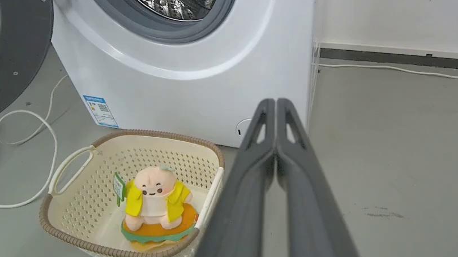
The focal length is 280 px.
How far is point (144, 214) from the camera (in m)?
0.49
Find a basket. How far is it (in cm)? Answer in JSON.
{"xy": [80, 212], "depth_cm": 53.4}
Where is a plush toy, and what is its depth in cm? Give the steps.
Pixel: (158, 194)
Edge pixels: (127, 199), (191, 199)
Span in pixels = 191 - 127 = 64 px
True span ≈ 11.3 cm
Distance = focal length × true span / span in pixels = 280 × 11.3 / 64 = 49.4 cm
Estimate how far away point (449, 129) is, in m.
0.77
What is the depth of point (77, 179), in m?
0.53
